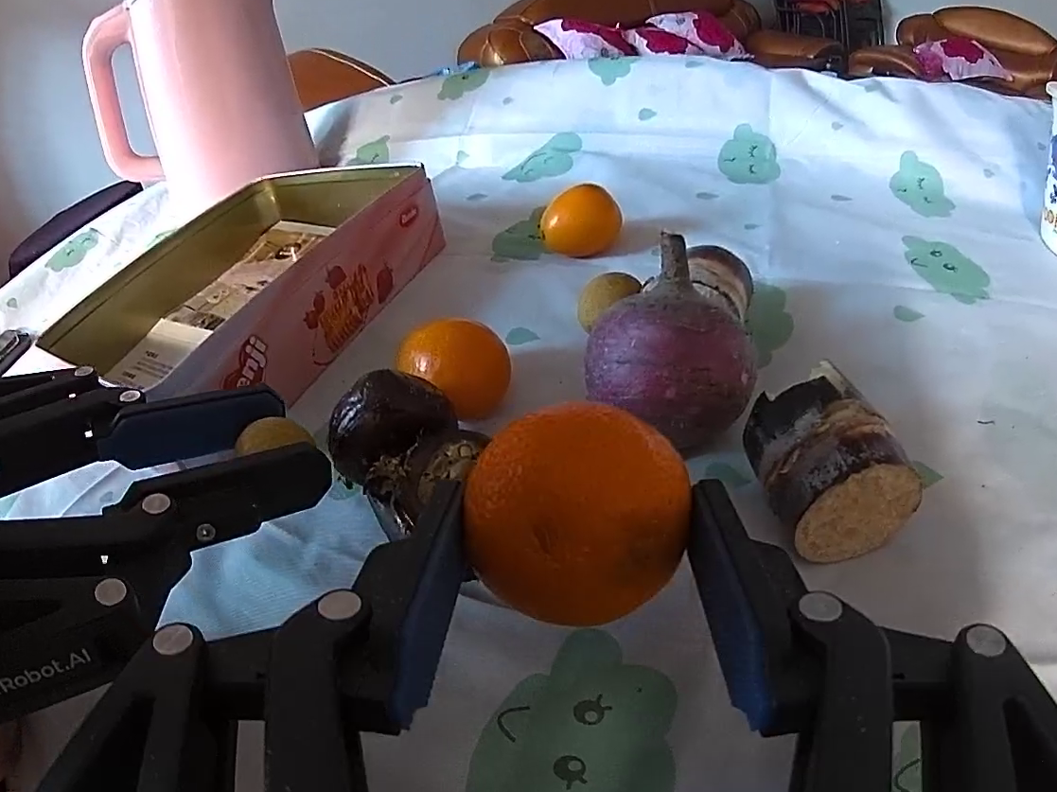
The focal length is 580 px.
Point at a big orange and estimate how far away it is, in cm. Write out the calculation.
Position in the image: (575, 501)
Opposite edges: (464, 503), (689, 524)
Size in pixels = sqrt((689 - 464)^2 + (524 - 503)^2) = 226 px
Actual size: about 4.2 cm
Distance = focal length * actual size / size in pixels = 580 * 4.2 / 226 = 10.8 cm
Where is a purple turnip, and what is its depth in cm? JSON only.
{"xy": [670, 356], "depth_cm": 15.6}
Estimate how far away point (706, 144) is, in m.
0.39
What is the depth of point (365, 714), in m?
0.06
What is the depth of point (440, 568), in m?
0.09
